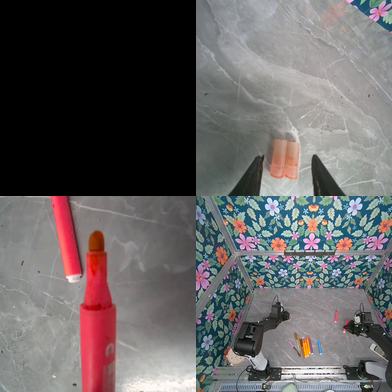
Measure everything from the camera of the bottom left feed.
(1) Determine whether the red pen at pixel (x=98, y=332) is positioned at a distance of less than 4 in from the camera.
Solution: Yep
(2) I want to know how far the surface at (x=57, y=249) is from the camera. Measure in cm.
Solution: 18.9 cm or so.
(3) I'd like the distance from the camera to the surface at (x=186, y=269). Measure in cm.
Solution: The depth is 12.3 cm.
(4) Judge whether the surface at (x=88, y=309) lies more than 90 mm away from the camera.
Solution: Nope
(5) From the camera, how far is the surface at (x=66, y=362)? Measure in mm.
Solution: Looks like 206 mm.
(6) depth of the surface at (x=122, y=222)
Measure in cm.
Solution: I'd estimate 14.5 cm.
